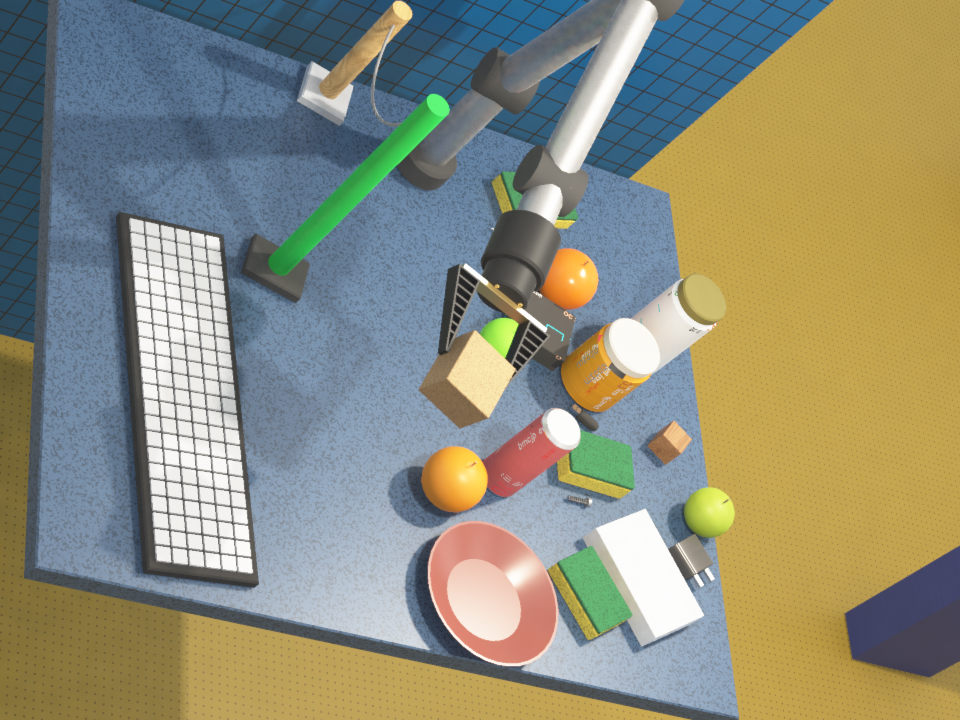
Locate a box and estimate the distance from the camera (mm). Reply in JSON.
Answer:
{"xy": [645, 576], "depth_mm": 2712}

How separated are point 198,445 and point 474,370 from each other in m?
0.318

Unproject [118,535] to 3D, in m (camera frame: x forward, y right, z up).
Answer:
(2.352, -0.370, -0.179)

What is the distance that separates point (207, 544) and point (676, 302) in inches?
28.83

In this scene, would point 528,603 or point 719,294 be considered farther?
point 719,294

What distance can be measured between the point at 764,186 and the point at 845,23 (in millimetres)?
665

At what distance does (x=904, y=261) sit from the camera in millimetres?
4907

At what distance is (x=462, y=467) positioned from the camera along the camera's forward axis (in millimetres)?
2575

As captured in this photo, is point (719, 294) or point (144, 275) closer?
point (144, 275)

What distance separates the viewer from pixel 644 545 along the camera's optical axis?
273.6 cm

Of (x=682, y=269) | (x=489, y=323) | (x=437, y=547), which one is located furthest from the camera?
(x=682, y=269)

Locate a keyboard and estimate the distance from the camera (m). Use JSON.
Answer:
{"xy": [185, 404], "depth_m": 2.462}

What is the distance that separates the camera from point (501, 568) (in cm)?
262.2

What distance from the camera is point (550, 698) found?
3756 mm

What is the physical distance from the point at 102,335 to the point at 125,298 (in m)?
0.054

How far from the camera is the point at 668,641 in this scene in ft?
8.937

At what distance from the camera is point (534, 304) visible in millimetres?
2829

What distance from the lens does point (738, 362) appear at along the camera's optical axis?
4.435 m

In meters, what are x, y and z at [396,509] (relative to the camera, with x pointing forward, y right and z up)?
(2.581, -0.094, -0.168)
